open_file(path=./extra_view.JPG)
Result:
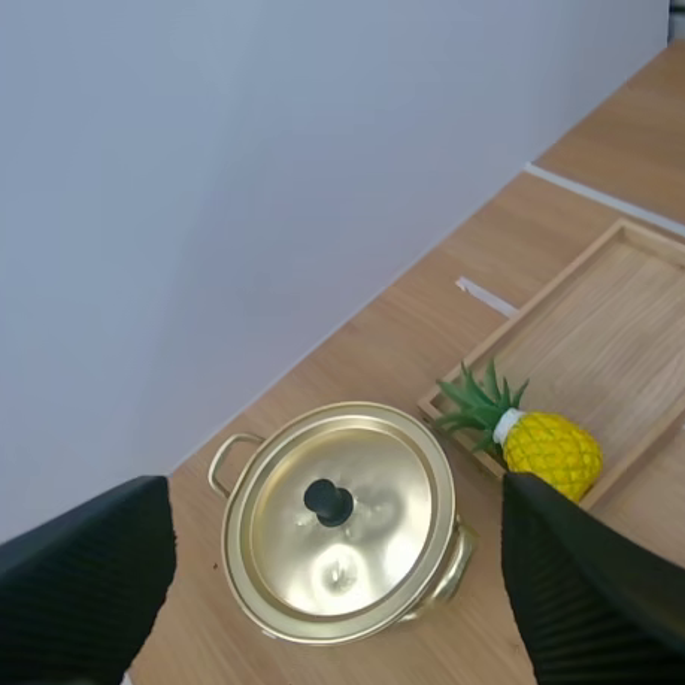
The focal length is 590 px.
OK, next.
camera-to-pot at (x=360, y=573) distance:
15 in
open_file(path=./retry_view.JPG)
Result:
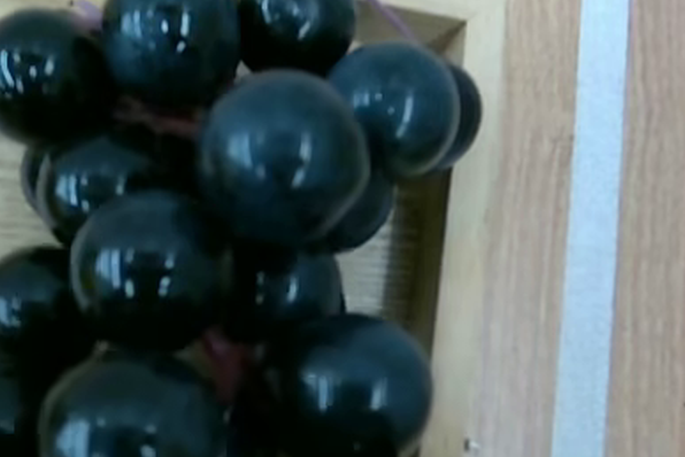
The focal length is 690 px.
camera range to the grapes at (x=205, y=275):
3 in
